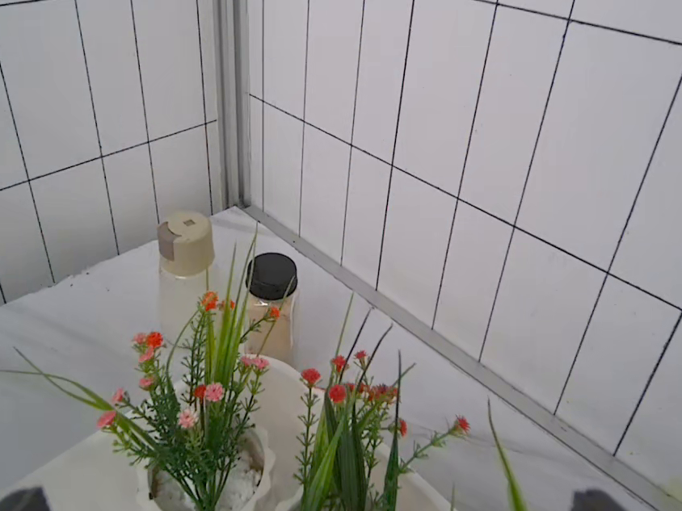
1. what is the distance from camera to the spot at (292, 82) minus the distance to the spot at (216, 361)
I need it in inches.
by 11.1 in
2. Is the separation between the spot at (10, 306) and the camera under 48 in? Yes or no?
Yes.
3. In this image, which is closer: the spot at (317, 474) or the spot at (84, 195)?
The spot at (317, 474), by the look of it.
4. Depth order question: does the spot at (314, 130) come after the spot at (59, 374) going away from the camera? Yes or no?
Yes.
5. Roughly how far is the spot at (59, 374) from the spot at (84, 195) in the actual scene? I need it in inches.
Roughly 8.0 in.
